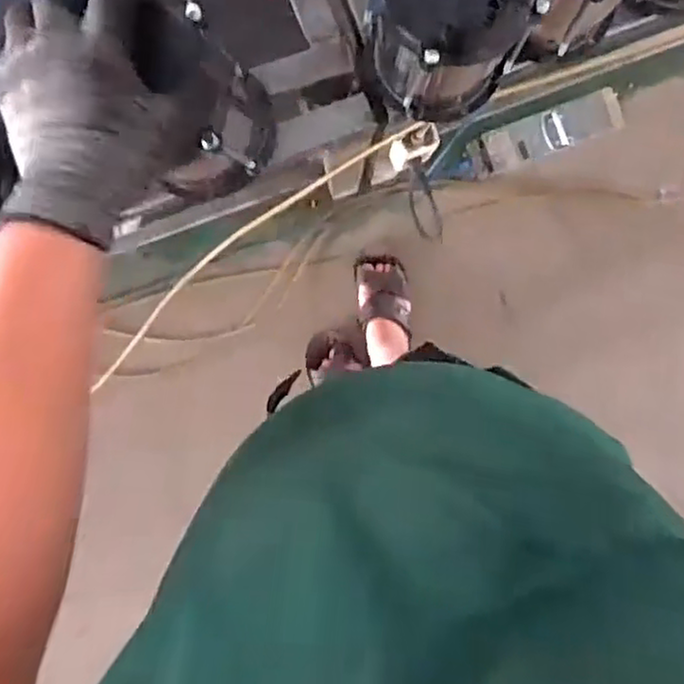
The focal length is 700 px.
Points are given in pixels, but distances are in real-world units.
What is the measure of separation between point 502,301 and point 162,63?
117.4 cm

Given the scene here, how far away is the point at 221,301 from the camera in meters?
1.386

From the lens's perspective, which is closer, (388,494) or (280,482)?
(388,494)

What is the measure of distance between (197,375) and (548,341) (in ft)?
2.353

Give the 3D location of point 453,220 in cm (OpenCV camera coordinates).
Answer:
(24.6, -27.1, 148.2)

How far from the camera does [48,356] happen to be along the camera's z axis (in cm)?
41.2

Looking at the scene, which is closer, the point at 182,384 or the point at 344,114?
the point at 344,114

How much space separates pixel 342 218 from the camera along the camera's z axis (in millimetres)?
1446

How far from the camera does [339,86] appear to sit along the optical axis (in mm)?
691

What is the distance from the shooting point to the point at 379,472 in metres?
0.390

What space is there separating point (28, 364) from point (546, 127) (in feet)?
3.863

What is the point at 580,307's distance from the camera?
141.0cm

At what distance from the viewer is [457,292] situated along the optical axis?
153.1cm

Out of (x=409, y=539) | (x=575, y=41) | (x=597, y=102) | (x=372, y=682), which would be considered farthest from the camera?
(x=597, y=102)

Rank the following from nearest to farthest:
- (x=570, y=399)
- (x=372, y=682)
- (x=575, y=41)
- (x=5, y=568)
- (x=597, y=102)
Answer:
1. (x=372, y=682)
2. (x=5, y=568)
3. (x=575, y=41)
4. (x=597, y=102)
5. (x=570, y=399)

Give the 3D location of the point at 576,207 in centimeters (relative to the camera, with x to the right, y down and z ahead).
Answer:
(48.2, -27.9, 136.2)

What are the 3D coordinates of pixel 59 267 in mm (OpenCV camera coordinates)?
(-156, -45, 405)

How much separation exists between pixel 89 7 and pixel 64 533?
0.304 metres

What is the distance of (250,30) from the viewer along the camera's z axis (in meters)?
0.695

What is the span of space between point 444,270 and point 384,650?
4.185 feet

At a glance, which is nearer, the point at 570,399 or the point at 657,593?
the point at 657,593

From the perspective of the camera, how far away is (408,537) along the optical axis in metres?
0.343

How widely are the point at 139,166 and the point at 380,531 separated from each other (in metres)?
0.245
